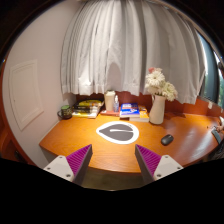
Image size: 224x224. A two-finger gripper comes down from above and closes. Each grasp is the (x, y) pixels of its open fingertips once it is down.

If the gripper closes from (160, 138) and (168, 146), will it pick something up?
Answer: Yes

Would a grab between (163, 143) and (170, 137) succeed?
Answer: No

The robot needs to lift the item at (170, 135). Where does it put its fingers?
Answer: [[162, 136], [171, 144]]

